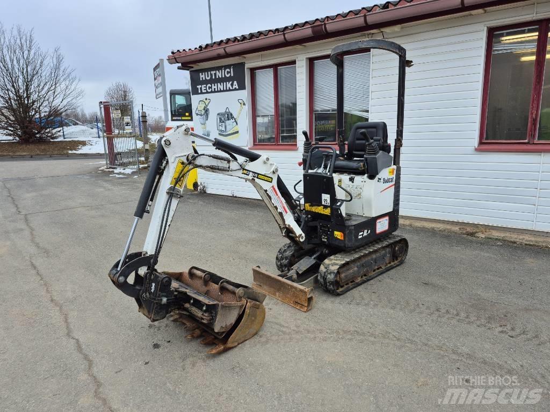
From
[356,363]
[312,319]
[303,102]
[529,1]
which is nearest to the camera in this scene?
[356,363]

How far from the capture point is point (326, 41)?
7.89m

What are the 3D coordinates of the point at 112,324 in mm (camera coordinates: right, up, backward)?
(-1659, -1214, -3818)

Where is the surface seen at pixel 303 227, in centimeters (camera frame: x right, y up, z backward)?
(35, -27, -469)

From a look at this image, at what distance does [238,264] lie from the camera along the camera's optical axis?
213 inches

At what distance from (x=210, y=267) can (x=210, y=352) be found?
2.09 meters

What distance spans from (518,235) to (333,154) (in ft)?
13.1

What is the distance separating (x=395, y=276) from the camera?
193 inches

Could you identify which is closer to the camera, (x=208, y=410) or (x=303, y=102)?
(x=208, y=410)

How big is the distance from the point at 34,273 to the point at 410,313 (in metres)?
4.91

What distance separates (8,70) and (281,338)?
25368 millimetres

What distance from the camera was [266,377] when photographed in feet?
9.70

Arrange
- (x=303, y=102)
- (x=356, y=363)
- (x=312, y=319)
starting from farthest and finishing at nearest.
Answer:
1. (x=303, y=102)
2. (x=312, y=319)
3. (x=356, y=363)

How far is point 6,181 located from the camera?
12.9m

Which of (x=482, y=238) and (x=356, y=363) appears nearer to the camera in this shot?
(x=356, y=363)

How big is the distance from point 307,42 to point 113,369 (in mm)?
7093

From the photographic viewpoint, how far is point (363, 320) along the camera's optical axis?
3793 mm

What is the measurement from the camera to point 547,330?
3.55 metres

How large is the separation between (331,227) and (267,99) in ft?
19.3

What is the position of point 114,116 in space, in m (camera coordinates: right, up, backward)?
(-7.03, 3.95, -16.41)

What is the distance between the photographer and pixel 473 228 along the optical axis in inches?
265

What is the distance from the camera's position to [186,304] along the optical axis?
3.41 m
